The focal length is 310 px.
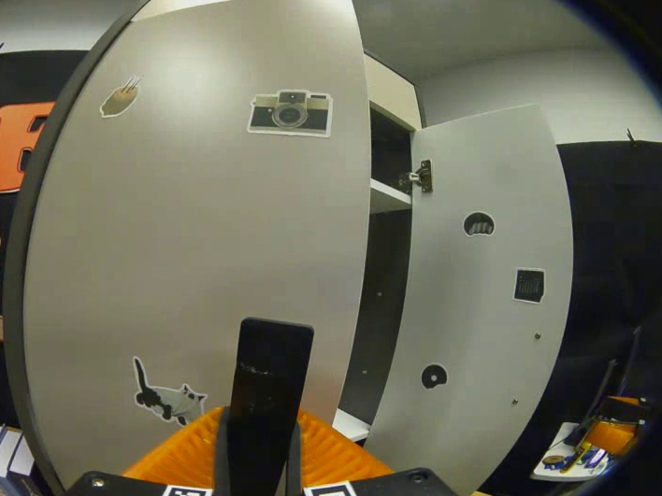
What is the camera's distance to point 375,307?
232 mm

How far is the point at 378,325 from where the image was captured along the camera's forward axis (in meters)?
0.23

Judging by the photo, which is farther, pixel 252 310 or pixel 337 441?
pixel 252 310

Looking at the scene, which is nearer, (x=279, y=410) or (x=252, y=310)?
(x=279, y=410)

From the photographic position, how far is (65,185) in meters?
0.10

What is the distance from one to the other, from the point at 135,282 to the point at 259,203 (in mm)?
73

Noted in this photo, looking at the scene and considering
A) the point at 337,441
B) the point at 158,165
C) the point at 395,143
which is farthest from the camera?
the point at 395,143

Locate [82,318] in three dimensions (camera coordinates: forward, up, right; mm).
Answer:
(98, -36, -111)

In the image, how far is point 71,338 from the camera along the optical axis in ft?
0.31

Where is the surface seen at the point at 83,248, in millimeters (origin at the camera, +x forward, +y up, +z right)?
(101, 1, -110)

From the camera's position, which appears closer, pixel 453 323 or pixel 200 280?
pixel 200 280

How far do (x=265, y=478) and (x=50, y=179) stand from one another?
0.633 ft

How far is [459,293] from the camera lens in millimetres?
176

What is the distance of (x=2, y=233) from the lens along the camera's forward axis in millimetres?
146

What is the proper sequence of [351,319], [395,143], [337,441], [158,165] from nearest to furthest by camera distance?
[337,441] → [158,165] → [351,319] → [395,143]

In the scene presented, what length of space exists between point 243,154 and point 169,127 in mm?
42

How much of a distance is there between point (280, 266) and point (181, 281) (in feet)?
0.15

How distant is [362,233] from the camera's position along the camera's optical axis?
156 millimetres

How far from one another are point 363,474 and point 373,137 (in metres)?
0.24

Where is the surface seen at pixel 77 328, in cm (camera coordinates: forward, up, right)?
(9.6, -4.2, -11.5)

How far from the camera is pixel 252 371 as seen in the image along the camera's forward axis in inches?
3.96

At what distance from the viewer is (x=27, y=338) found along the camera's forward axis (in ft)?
0.27

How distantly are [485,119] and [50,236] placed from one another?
26.2 centimetres
